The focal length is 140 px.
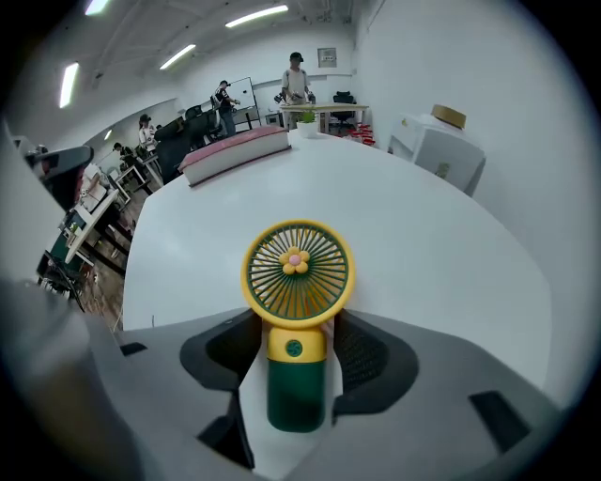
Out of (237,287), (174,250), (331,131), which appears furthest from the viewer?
(331,131)

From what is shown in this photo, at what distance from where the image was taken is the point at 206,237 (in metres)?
0.178

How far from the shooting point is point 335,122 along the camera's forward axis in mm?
3423

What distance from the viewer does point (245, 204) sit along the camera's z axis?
21.2cm

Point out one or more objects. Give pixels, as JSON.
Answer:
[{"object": "fan", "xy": [298, 283]}]

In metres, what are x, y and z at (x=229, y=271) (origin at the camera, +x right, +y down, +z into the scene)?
(-0.074, 0.036, 0.143)

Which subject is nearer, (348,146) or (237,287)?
(237,287)

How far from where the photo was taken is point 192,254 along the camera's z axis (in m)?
0.162

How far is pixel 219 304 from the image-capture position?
0.121m

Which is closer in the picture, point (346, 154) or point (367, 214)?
point (367, 214)

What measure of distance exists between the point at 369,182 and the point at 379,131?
186.4 cm

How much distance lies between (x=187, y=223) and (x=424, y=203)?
0.390 meters

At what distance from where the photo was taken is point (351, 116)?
9.703 ft

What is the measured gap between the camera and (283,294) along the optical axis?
0.291 feet

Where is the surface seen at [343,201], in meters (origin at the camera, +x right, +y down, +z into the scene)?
(0.064, -0.052, 0.195)

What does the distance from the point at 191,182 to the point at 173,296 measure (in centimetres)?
26.4

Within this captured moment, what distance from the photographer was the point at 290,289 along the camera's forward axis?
9.0cm

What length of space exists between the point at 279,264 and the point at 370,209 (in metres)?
0.151
